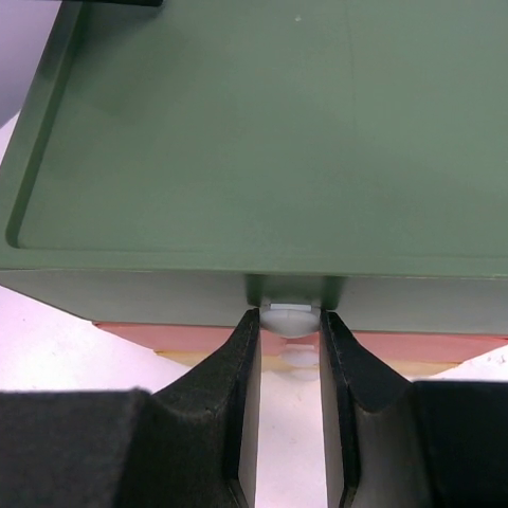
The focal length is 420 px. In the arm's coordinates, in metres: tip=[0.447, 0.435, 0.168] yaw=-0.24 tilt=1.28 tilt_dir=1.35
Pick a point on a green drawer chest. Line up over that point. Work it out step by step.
Green drawer chest: pixel (388, 163)
Going straight down, the gripper lands at: (288, 322)
Error right in the image ~ 0.032 m
Error up in the image ~ 0.036 m
Image right, in the arm's axes = (cos(yaw), sin(yaw)) = (cos(-0.24), sin(-0.24)) = (0.971, -0.238)
Image up, in the arm's axes = (-sin(yaw), cos(yaw)) = (0.238, 0.971)
Move = error right * image right + error up * image up = 0.032 * (0.971, -0.238) + 0.036 * (0.238, 0.971) = (0.040, 0.027) m
Target = tip + move = (0.447, 0.435) + (0.040, 0.027) = (0.487, 0.462) m
Distance to move = sqrt(0.040**2 + 0.027**2) = 0.048 m
Lined up before moving (within 0.02 m)? 0.048 >= 0.02, so no
